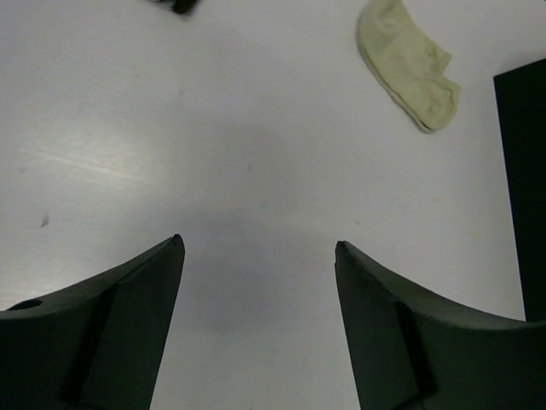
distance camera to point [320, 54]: 32.5 centimeters
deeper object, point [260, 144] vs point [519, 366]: point [260, 144]
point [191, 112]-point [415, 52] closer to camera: point [191, 112]
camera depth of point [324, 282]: 33.4 centimeters
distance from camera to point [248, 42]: 30.0 centimeters
